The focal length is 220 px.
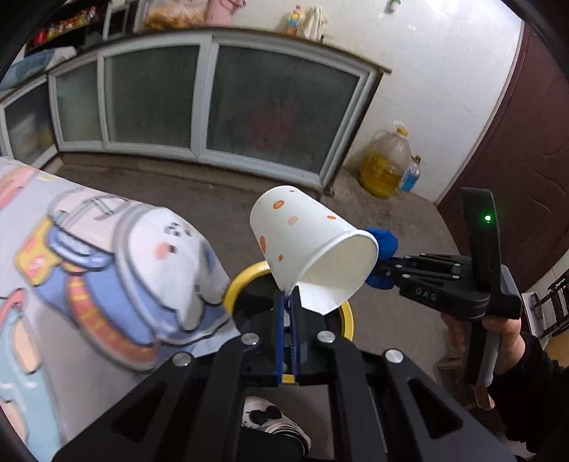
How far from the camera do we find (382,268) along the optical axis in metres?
0.21

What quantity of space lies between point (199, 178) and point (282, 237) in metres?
1.01

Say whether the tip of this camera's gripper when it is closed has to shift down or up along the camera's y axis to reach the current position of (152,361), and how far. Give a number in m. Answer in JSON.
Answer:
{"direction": "down", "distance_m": 0.058}

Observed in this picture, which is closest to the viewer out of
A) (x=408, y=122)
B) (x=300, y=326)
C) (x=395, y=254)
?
(x=300, y=326)

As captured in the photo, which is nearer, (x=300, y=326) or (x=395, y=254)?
(x=300, y=326)

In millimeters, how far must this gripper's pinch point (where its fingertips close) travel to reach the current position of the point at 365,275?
66

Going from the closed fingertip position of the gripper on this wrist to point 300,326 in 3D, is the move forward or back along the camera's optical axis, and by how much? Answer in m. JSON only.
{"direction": "back", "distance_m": 0.041}

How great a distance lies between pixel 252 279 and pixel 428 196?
1783 millimetres

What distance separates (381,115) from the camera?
1.15 meters

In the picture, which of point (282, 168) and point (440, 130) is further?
point (440, 130)

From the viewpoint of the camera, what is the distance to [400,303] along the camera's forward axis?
84.7 cm

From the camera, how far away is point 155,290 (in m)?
0.15

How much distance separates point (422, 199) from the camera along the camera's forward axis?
1577mm

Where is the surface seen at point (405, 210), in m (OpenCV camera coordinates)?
(0.839, -0.221, 1.348)

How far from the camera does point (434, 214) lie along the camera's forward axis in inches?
58.15

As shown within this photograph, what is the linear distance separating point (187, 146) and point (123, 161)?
17.59 inches

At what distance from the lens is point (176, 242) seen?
0.18 meters

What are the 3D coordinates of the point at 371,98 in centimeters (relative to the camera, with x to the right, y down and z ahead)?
(32.0, -53.3, 63.5)

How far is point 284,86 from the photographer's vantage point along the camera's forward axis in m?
0.67

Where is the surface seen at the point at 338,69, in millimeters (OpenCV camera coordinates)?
(195, -623, 588)

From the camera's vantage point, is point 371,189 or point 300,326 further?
point 371,189

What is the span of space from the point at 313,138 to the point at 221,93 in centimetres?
42.7

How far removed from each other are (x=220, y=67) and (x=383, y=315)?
1169 millimetres

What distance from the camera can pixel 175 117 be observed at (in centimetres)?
74.8

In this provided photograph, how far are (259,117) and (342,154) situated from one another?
14.72 inches

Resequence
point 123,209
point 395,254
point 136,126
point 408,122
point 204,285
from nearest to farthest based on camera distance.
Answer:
point 123,209 < point 204,285 < point 136,126 < point 395,254 < point 408,122

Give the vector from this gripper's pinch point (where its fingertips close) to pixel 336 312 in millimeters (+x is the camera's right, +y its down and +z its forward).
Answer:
(118, 127, 343)
